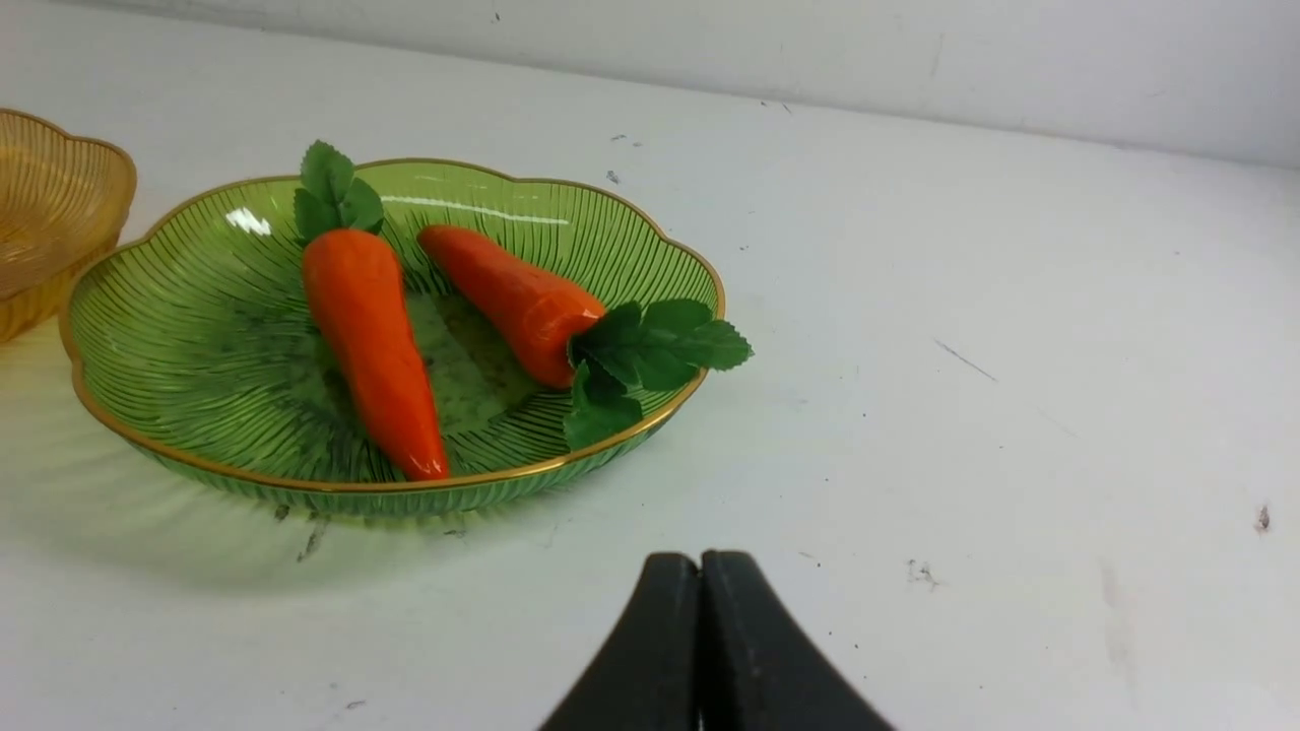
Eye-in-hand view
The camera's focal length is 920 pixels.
<question>Estimate the carrot located at (353,287)'s real width, not how big it looks in the image.</question>
<answer>3.7 cm</answer>
<question>What's the length of the vector from the carrot located at (353,287) to the green plate located at (205,377)?</question>
<answer>6.8 cm</answer>
<question>How far does the carrot located at (353,287) lie from the point of view of this shot?</question>
<answer>37.3 cm</answer>
<question>Tell me the distance between the camera and the green plate.</question>
<answer>36.8 cm</answer>
